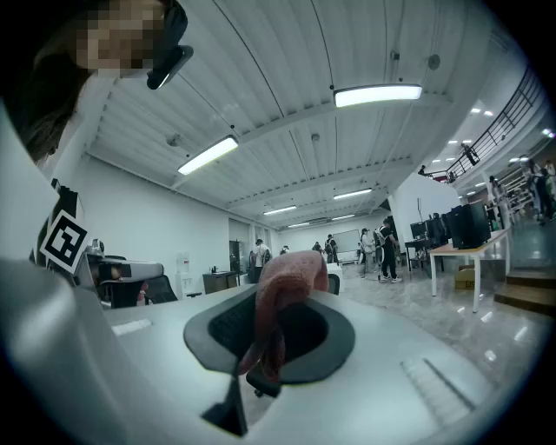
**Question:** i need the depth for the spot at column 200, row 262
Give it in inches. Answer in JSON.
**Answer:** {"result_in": 123.3}

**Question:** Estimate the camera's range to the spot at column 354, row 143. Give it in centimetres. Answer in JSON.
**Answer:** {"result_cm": 214.4}

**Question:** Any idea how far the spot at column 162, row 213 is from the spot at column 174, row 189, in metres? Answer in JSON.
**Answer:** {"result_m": 0.610}

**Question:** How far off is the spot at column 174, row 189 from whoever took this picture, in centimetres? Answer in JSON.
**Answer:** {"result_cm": 262.9}

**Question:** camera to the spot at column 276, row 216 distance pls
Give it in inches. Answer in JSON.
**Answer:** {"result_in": 210.3}

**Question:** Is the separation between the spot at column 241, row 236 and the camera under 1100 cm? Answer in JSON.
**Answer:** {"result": true}

